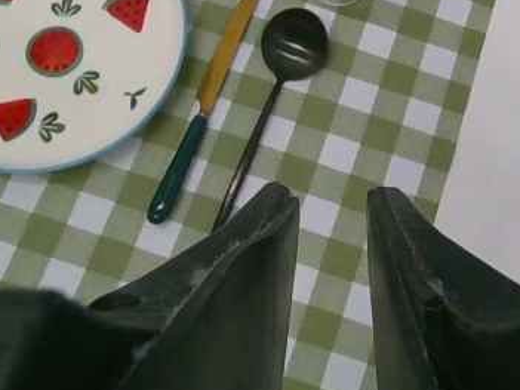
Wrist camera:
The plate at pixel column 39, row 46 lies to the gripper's left.
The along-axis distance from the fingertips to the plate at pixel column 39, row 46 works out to 0.234 meters.
